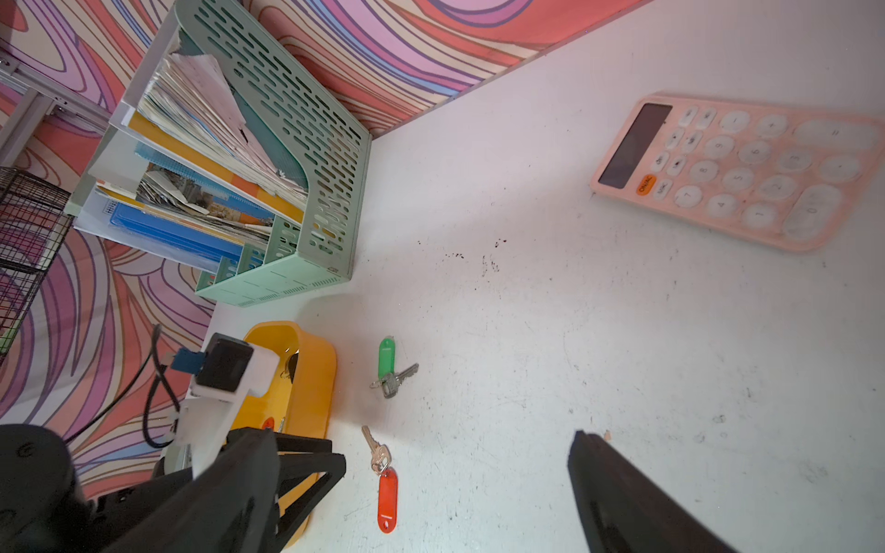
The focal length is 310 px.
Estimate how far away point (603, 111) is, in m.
0.304
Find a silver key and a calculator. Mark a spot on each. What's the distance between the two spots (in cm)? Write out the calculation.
Silver key: pixel (379, 450), depth ≈ 33.2 cm
Calculator: pixel (763, 173), depth ≈ 20.6 cm
Difference across the image ≈ 36.4 cm
Depth difference = 33.2 − 20.6 = 12.6 cm
Total distance = √(difference across the image² + depth difference²) = √(36.4² + 12.6²) = 38.5 cm
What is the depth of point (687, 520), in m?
0.062
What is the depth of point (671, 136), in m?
0.244
